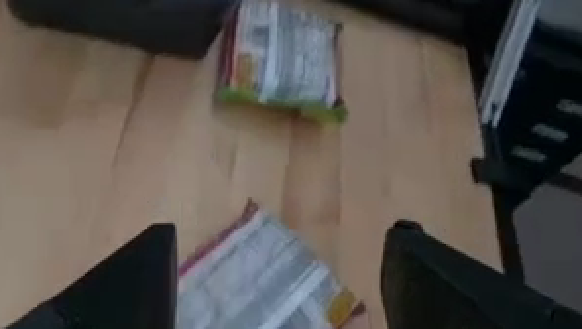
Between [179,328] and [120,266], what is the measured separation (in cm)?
31.8

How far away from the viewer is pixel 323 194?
1.748 feet

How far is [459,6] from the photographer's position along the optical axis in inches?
29.04

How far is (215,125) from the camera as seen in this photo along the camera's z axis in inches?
20.91

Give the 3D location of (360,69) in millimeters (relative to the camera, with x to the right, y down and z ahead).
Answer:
(67, -94, 642)

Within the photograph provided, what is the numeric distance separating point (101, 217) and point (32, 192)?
5.1 cm

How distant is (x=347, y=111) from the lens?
55.9 centimetres

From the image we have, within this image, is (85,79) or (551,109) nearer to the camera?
(85,79)

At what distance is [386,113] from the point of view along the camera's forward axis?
622 millimetres

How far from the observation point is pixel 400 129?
2.021 feet

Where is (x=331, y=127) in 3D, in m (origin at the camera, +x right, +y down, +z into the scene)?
(0.034, -0.034, 0.580)

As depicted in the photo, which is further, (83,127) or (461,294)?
(83,127)

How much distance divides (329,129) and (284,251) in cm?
17.5

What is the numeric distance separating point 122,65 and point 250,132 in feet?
0.403

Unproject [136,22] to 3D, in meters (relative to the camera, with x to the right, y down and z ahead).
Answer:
(-0.130, -0.119, 0.521)

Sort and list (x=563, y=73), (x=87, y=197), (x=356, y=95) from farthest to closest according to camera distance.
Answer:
(x=563, y=73)
(x=356, y=95)
(x=87, y=197)

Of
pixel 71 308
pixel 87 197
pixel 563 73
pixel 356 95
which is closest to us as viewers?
pixel 71 308

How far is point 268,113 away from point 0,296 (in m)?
0.271

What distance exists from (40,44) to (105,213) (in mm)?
168

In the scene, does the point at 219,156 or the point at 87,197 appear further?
the point at 219,156

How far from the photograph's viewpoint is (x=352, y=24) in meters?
0.681

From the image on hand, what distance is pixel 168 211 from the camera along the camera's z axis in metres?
0.467

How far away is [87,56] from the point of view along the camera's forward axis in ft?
1.710
